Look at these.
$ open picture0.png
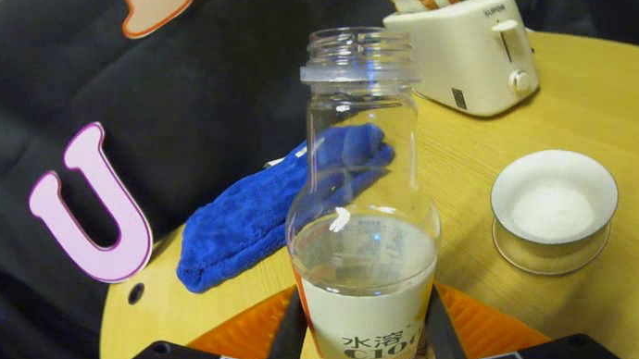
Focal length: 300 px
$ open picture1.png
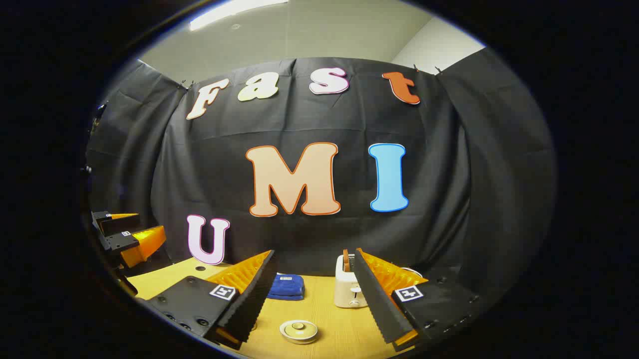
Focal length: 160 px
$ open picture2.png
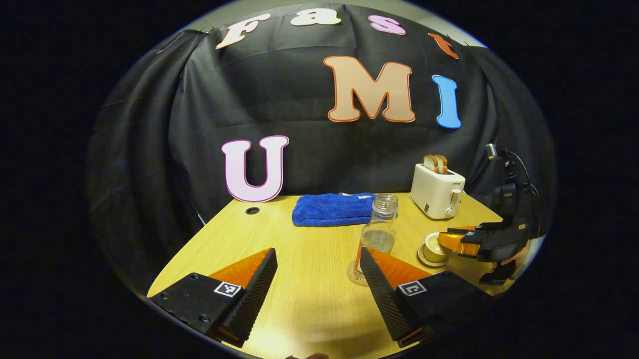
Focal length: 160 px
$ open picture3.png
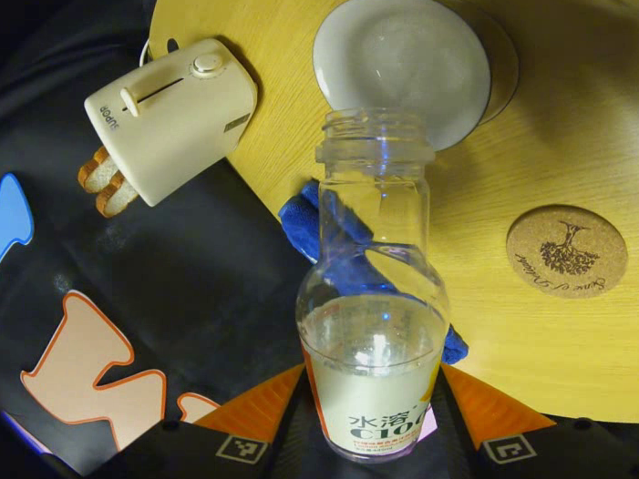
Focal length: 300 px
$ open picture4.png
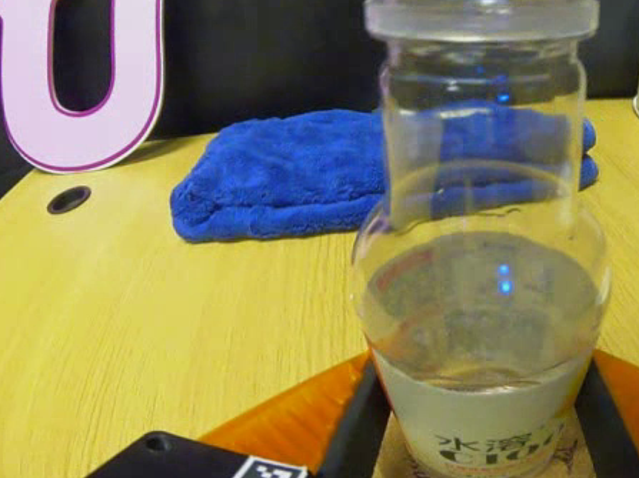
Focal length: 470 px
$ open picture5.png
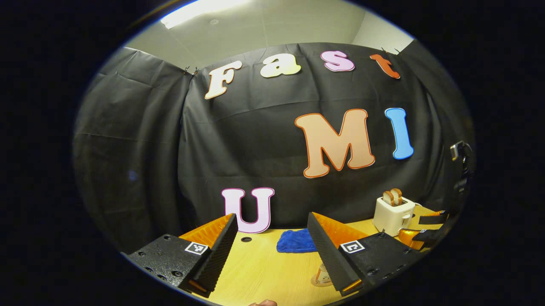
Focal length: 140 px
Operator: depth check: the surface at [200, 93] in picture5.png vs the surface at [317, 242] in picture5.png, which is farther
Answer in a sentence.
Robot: The more distant is the surface at [200, 93] in picture5.png.
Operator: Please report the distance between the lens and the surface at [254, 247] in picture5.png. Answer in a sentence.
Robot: Its depth is about 44.8 cm.
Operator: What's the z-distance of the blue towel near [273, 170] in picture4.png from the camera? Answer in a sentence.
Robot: It's roughly 34.4 cm from the lens.
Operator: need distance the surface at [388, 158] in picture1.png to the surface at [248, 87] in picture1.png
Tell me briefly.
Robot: Best guess: 84.7 cm.
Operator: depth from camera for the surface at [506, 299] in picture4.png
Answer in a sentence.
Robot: It's 8.5 cm away.
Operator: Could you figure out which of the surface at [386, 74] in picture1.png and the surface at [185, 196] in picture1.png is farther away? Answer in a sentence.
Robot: That would be the surface at [386, 74] in picture1.png.
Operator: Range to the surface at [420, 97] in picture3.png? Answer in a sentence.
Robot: It's 12.0 cm away.
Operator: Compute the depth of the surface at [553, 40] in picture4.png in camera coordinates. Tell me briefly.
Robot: Close to 6.0 cm.
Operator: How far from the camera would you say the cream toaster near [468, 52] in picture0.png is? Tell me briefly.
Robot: Around 26.3 cm.
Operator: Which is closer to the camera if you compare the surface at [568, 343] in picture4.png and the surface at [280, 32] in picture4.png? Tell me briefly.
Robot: Looks like the surface at [568, 343] in picture4.png.
